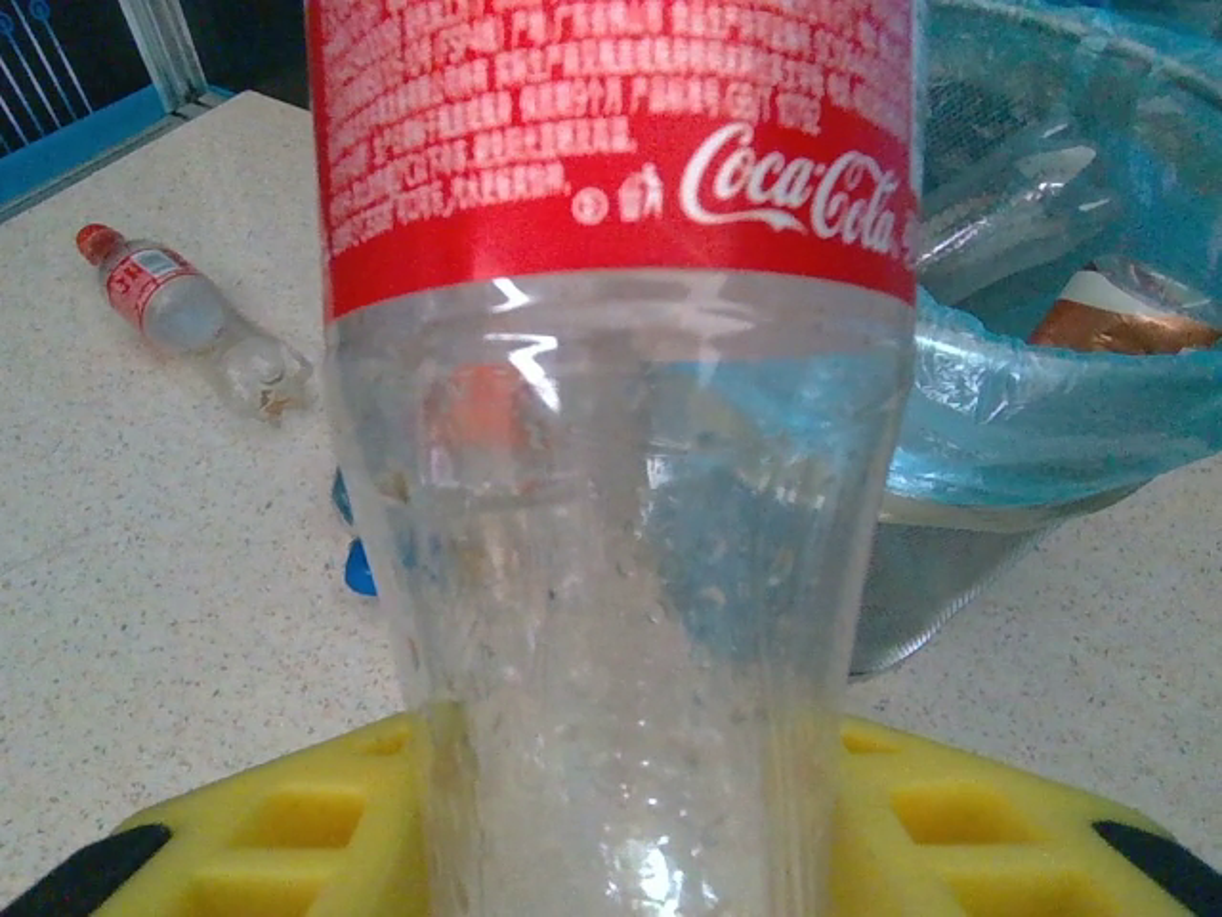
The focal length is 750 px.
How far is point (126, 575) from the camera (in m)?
0.443
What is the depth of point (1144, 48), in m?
0.328
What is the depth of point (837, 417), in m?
0.068
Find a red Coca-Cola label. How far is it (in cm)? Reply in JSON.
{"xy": [506, 138], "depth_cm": 5.8}
